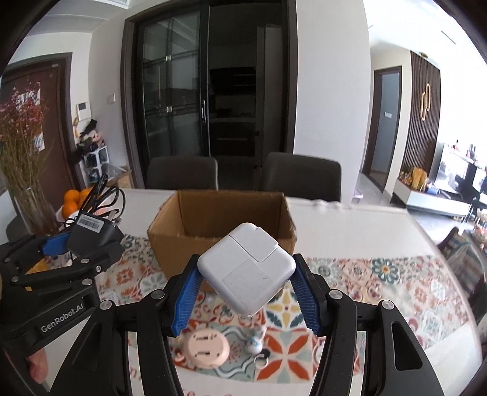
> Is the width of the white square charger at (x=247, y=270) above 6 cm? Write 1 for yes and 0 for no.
0
